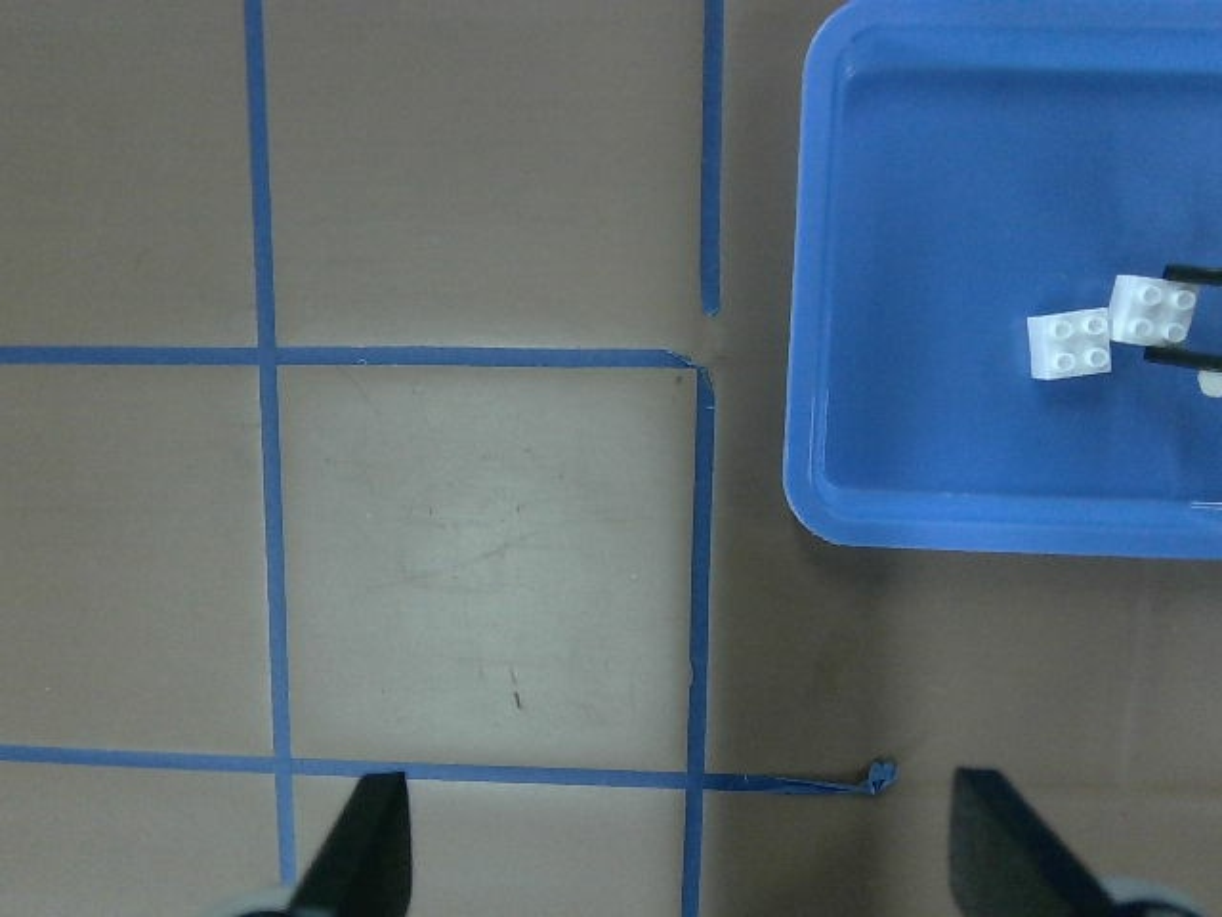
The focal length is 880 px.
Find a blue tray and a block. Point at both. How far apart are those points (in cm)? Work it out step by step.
Blue tray: pixel (1007, 153), depth ≈ 45.1 cm
Block: pixel (1072, 344), depth ≈ 44.3 cm
Offset in the image plane ≈ 10.3 cm
Depth offset = 45.1 - 44.3 = 0.8 cm
Distance = sqrt(offset in the image plane^2 + depth offset^2) = sqrt(10.3^2 + 0.8^2) = 10.3 cm
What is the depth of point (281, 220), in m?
0.480
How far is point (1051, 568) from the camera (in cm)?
47.9
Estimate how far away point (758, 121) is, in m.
0.458
